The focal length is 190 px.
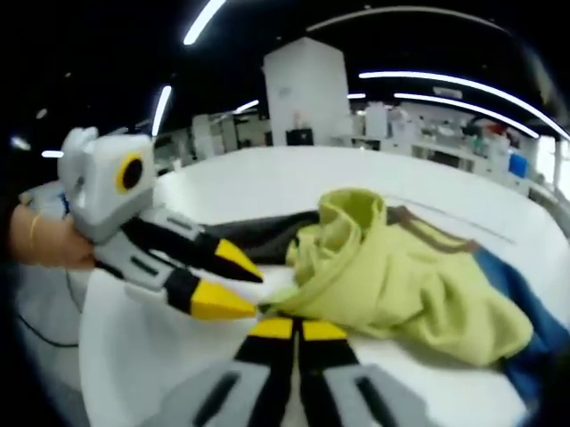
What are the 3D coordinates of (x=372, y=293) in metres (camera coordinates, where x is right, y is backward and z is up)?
(0.049, -0.103, -0.038)

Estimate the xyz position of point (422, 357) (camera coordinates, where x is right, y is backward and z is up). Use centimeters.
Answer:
(9.3, -8.6, -9.0)

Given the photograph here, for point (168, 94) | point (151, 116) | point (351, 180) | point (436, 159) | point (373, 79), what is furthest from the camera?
point (373, 79)

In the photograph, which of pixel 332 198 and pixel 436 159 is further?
pixel 436 159

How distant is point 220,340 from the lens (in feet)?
0.405

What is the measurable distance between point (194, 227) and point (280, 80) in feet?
10.792

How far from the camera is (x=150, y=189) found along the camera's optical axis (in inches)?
4.74

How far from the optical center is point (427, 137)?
10.813ft

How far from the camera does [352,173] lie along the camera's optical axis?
492mm

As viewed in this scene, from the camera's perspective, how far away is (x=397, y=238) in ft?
0.661

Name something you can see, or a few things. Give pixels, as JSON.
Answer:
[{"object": "thin gold band", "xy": [32, 229]}]

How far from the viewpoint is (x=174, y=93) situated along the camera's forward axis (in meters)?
3.041

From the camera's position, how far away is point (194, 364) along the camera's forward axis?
0.102 metres

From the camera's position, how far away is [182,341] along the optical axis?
11.9 centimetres

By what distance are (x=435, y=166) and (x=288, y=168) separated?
0.614 metres

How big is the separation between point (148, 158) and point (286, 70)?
128.44 inches

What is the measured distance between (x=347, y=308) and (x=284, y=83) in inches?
129.83

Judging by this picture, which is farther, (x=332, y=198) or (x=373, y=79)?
(x=373, y=79)
